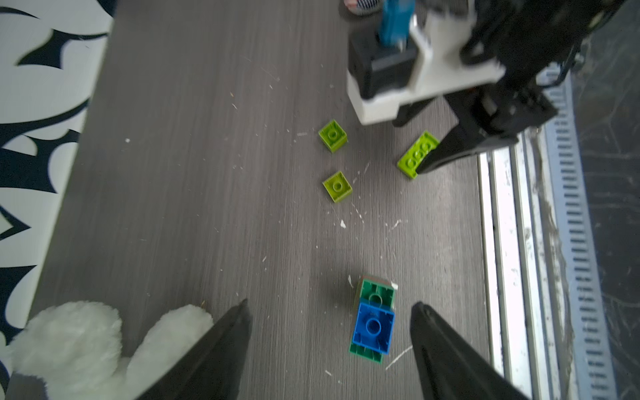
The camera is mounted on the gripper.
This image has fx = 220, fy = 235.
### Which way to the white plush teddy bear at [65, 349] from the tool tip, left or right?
left

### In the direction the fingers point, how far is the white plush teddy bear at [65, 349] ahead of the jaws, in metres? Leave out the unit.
0.073

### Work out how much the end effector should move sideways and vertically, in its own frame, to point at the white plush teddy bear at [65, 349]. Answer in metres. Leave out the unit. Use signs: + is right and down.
(-0.263, 0.146)

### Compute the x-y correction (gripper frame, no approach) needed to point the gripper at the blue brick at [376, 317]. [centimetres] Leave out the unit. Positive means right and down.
(4.6, 9.6)

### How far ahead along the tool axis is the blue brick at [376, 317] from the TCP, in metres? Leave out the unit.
0.070

